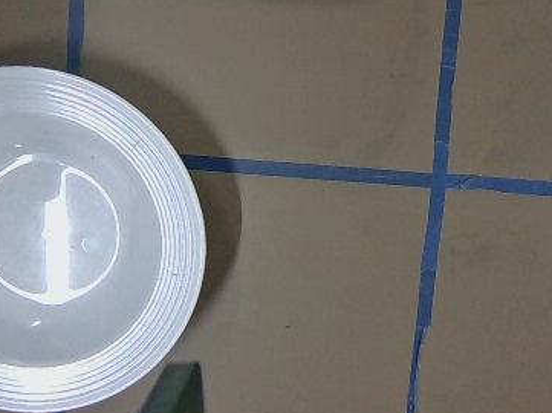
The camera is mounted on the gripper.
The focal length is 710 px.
<question>The round white plate @ <38, 240> is on the left or the right of the end effector?</question>
<answer>Looks like left.</answer>
<question>Ignoring left-right and up-down, how far ahead of the fingers along the gripper's pointing direction is the round white plate @ <38, 240>? [millimetres]</question>
<answer>309 mm from the fingertips.</answer>
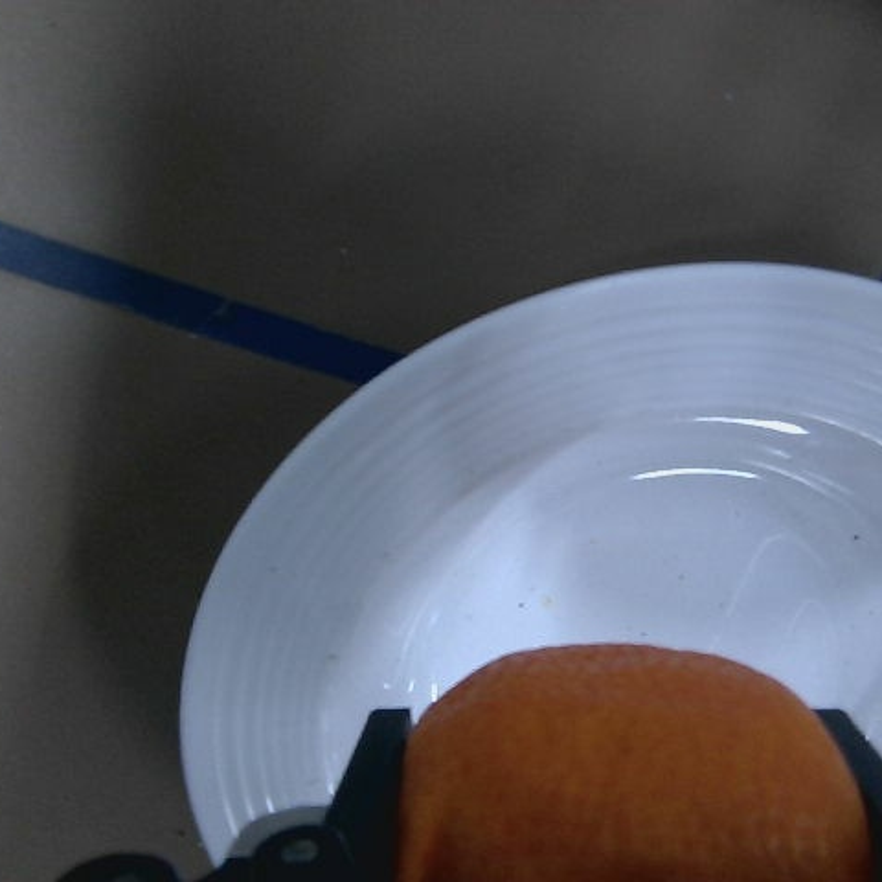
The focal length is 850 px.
<question>The round white plate @ <798, 473> is on the left or the right of the end effector?</question>
<answer>Looks like right.</answer>
<question>Ignoring left-right and up-down, how far ahead of the fingers along the gripper's pointing direction is the round white plate @ <798, 473>? [millimetres]</question>
<answer>33 mm from the fingertips.</answer>
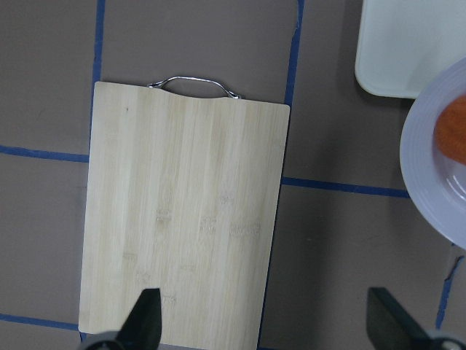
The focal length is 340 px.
<question>The bamboo cutting board @ <185, 169> is on the left or the right of the end effector?</question>
<answer>Looks like left.</answer>
<question>Ignoring left-right and up-down, how far ahead of the fingers along the gripper's pointing direction is the bamboo cutting board @ <185, 169>? [millimetres]</question>
<answer>270 mm from the fingertips.</answer>
